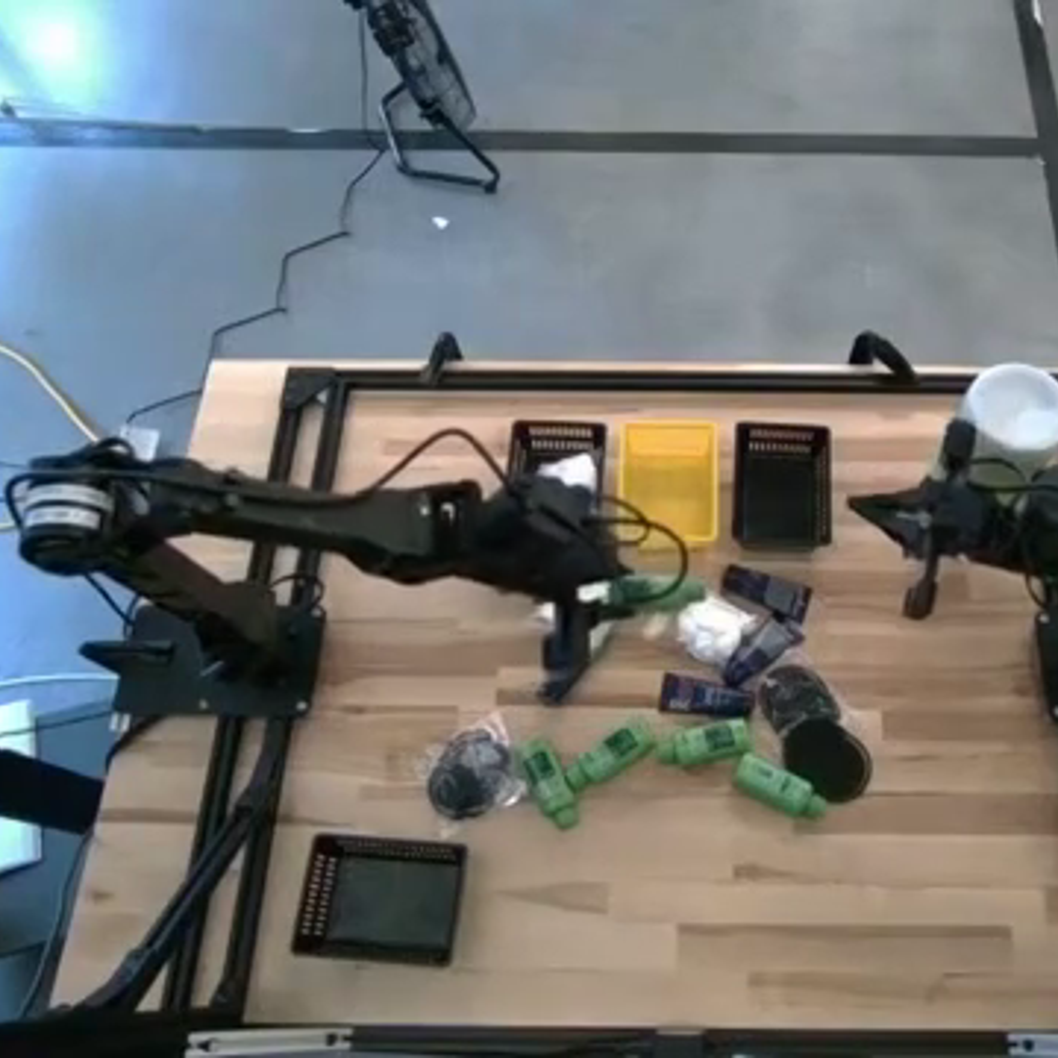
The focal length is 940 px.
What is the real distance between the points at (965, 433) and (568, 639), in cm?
41.1
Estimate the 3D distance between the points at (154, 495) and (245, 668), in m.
0.306
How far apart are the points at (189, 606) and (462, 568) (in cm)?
25.7
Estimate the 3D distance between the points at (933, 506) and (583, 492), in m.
0.334
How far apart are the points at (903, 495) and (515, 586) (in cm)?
36.9
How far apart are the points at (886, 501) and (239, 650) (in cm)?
63.5
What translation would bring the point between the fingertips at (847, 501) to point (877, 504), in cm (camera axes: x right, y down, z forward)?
2.6, 0.3, -0.8
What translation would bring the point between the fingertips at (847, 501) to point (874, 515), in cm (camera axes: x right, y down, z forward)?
2.2, 1.4, -1.5
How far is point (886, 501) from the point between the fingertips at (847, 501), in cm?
3.6
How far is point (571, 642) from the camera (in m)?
0.861
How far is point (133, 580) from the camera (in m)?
0.768
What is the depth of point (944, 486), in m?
0.863
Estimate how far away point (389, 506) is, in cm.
77.6
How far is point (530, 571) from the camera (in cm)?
85.5
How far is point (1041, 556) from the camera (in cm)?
83.9
